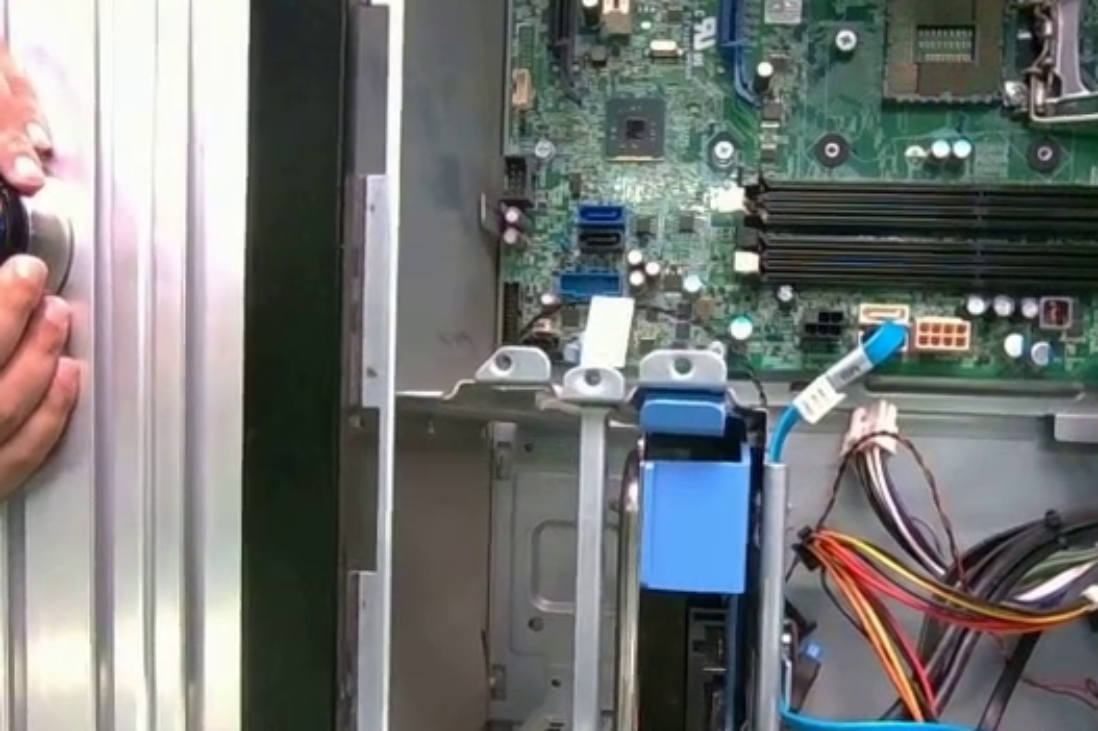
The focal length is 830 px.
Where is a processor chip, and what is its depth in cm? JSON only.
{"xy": [946, 30], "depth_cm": 29.8}
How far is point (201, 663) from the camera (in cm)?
35.2
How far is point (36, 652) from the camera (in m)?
0.355
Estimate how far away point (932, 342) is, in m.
0.297
